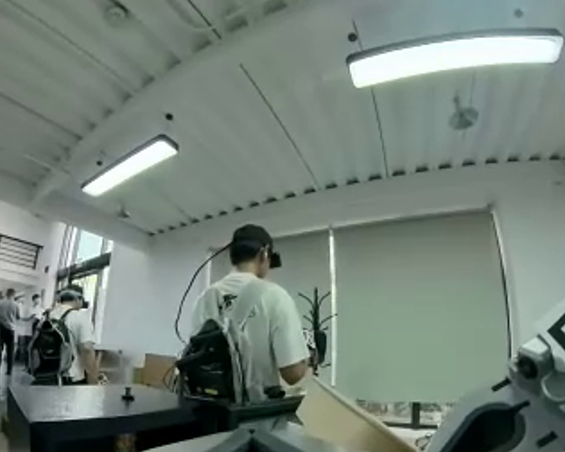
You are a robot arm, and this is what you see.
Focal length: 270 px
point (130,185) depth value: 273.2 centimetres.
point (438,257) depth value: 257.4 centimetres.
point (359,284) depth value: 276.4 centimetres.
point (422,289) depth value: 252.5 centimetres.
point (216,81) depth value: 175.0 centimetres.
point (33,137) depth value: 183.9 centimetres.
